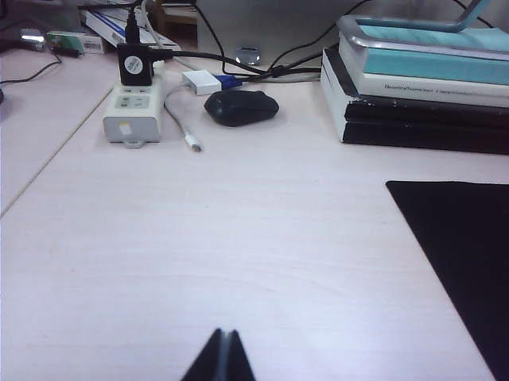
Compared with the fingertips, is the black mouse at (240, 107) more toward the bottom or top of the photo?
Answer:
Top
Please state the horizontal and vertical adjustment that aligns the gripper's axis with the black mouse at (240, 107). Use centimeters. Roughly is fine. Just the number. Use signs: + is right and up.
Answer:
-2, -4
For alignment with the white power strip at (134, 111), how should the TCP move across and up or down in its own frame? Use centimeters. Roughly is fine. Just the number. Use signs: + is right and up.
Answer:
-13, -3
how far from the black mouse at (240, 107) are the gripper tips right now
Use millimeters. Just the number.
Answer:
373
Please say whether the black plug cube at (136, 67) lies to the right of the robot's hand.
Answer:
No
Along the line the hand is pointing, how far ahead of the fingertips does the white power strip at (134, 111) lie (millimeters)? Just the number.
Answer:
312
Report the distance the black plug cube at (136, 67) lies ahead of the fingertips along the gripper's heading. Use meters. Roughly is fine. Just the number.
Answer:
0.38
